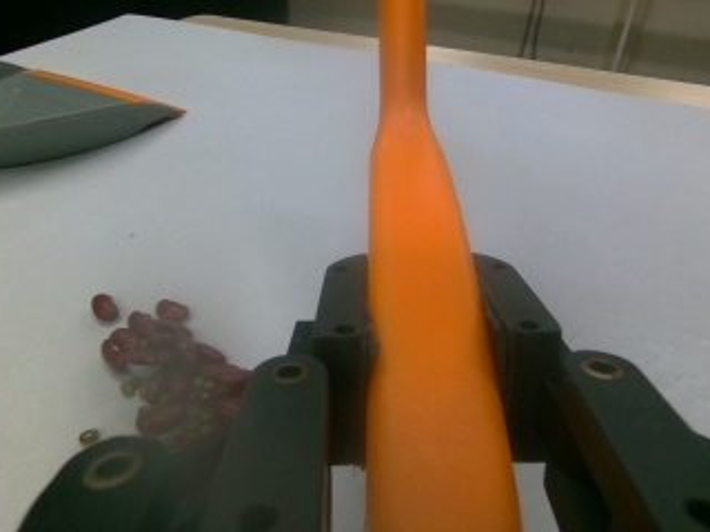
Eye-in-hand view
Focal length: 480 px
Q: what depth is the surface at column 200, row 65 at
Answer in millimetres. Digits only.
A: 415
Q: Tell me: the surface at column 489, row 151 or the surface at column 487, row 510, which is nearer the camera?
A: surface at column 487, row 510
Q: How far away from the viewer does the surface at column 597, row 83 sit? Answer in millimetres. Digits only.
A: 394
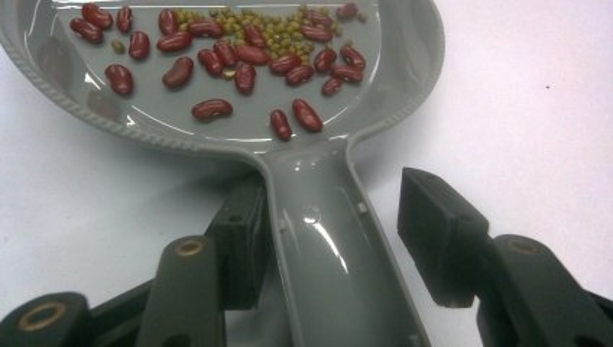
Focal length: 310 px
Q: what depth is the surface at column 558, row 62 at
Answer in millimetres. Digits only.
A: 192
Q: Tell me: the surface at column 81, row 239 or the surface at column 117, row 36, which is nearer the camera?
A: surface at column 81, row 239
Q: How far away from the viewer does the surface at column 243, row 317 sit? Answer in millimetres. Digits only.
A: 91
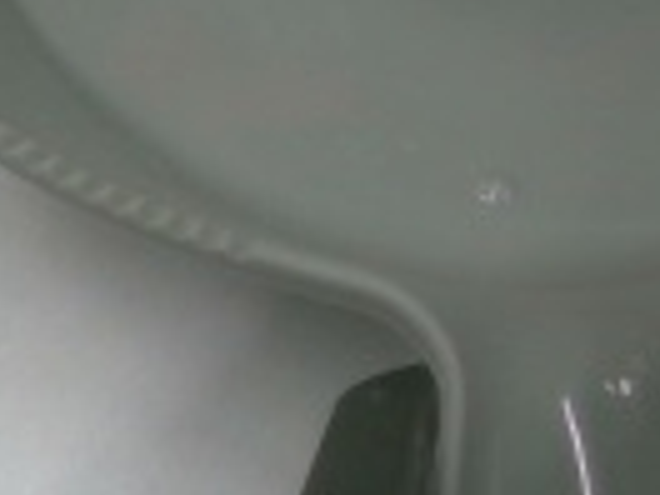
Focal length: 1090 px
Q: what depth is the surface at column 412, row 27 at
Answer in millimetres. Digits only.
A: 153
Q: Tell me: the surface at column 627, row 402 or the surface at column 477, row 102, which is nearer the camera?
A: surface at column 627, row 402
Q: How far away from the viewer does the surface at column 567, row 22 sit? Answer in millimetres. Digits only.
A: 157
